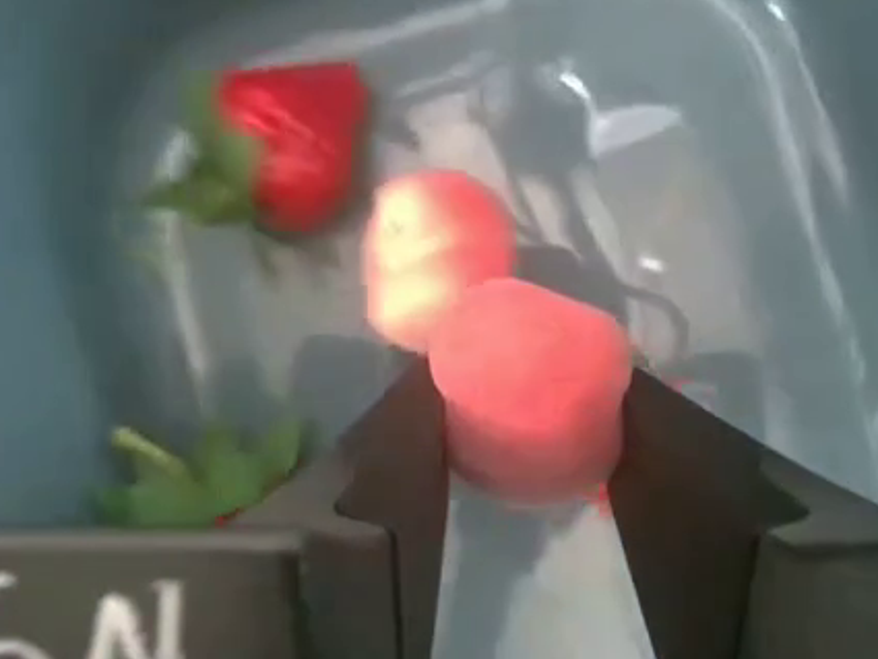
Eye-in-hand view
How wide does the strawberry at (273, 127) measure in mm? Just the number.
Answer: 32
